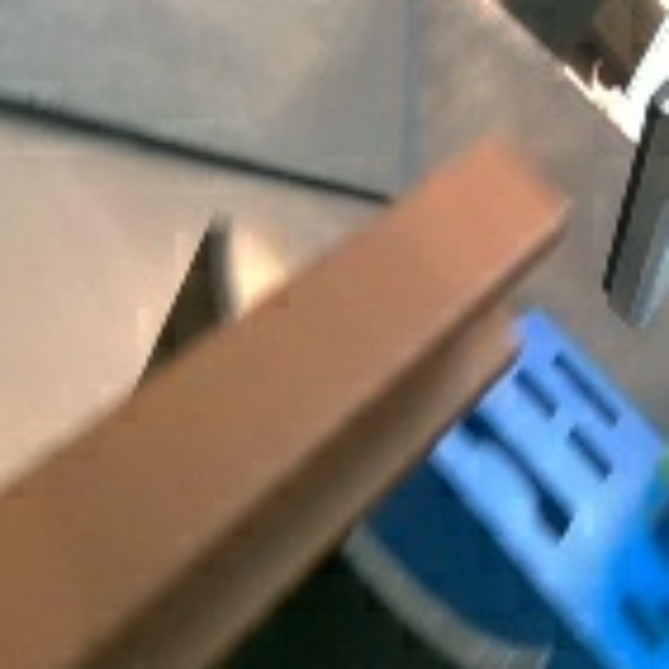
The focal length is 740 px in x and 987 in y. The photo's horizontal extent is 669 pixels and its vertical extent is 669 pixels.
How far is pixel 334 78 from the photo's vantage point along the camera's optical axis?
548mm

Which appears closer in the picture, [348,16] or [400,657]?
[400,657]

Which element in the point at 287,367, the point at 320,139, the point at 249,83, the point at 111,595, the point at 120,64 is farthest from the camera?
the point at 320,139

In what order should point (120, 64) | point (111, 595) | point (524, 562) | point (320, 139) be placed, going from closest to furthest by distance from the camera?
point (111, 595) → point (524, 562) → point (120, 64) → point (320, 139)

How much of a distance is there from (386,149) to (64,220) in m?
0.331

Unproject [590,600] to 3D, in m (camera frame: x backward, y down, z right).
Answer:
(-0.250, 0.068, 0.087)

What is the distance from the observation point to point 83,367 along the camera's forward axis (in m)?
0.267

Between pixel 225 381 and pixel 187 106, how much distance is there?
30.9cm

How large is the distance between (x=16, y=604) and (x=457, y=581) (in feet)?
0.535

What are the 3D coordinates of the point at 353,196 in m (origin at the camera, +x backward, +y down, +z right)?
(-0.560, -0.079, 0.015)

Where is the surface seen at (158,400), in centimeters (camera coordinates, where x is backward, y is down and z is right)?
(-14.0, 0.9, -3.1)

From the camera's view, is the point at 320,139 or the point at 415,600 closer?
the point at 415,600

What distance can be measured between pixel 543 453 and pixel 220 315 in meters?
0.163

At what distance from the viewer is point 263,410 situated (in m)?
0.141

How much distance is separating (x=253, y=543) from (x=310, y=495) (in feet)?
0.051

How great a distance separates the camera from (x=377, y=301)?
0.155m

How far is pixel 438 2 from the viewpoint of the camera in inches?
25.79

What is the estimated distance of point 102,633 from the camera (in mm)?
121

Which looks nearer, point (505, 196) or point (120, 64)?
point (505, 196)

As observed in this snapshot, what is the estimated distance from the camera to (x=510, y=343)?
0.668 ft

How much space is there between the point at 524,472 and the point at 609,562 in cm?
4.1

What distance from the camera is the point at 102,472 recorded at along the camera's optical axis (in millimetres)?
133

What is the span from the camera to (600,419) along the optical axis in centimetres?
38.4
